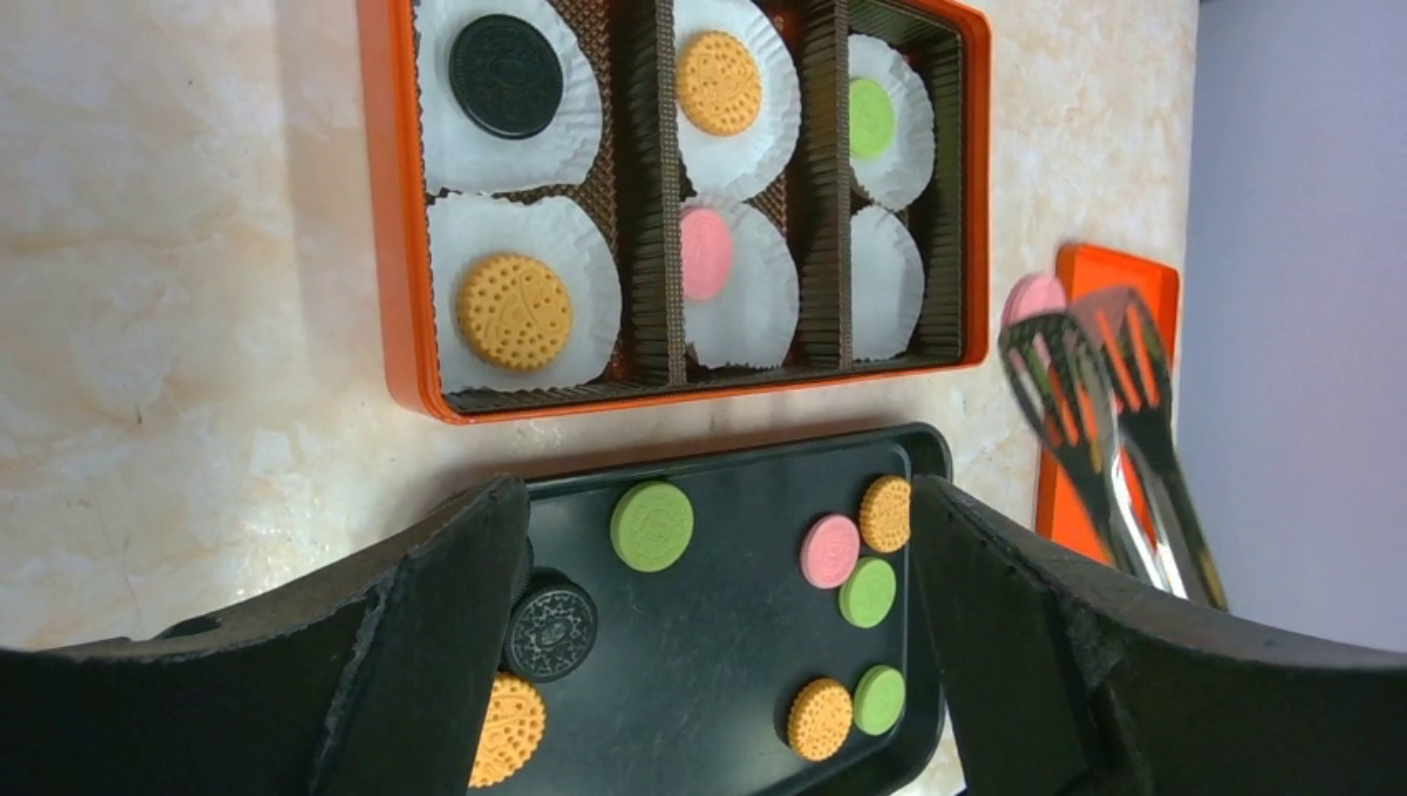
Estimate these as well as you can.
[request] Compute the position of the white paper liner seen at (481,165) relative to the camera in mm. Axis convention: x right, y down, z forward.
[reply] (-95, -95, 291)
